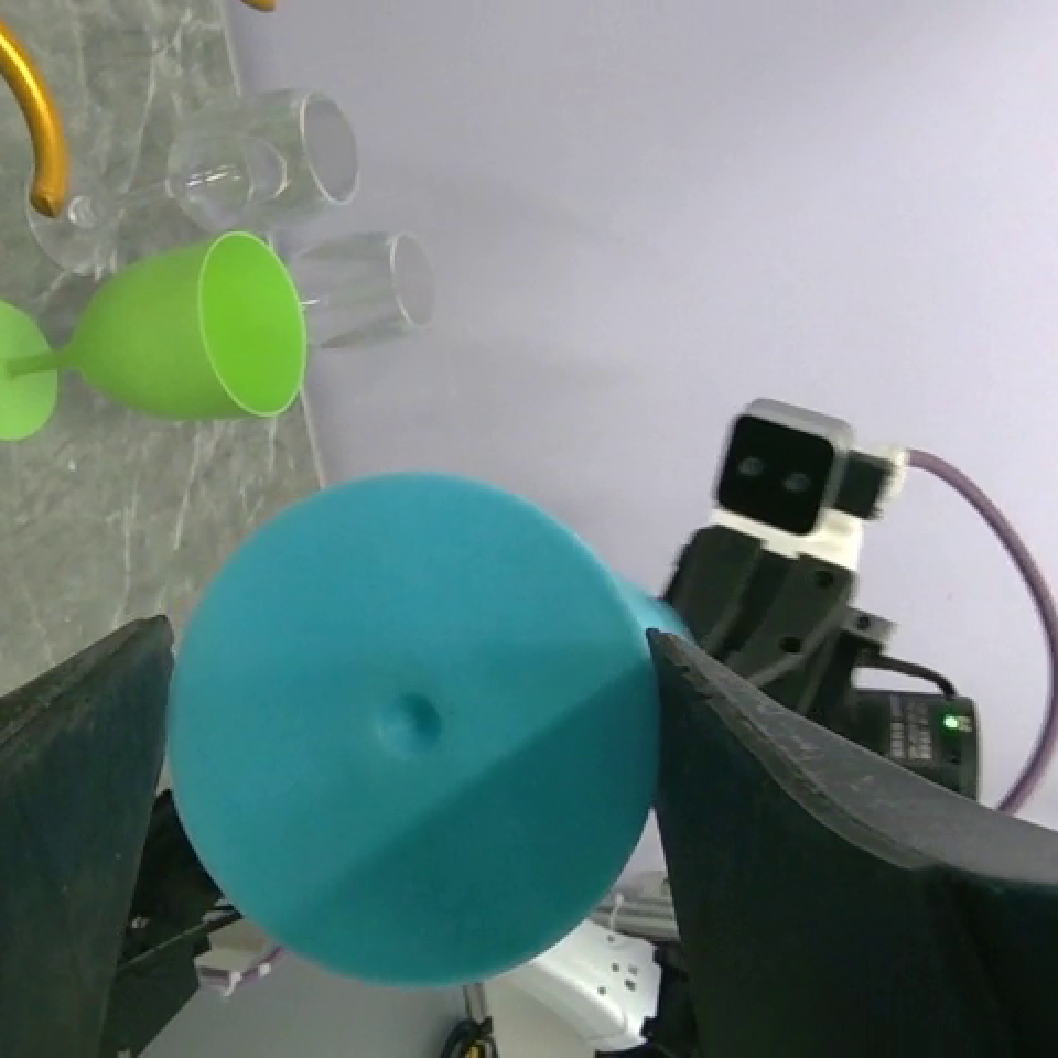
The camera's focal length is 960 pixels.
Does the blue bowl near (415,715) measure less than 3cm in width? Return a boolean.
False

From the viewpoint of the camera, is the green goblet to the right or left of the blue bowl near (415,715)?
Left.

Is the green goblet closer to the camera than the blue bowl near (415,715)? Answer closer if so, farther if not.
Farther.

Starting at the blue bowl near (415,715) in the picture, would you move down or up to reach the green goblet?
Up.

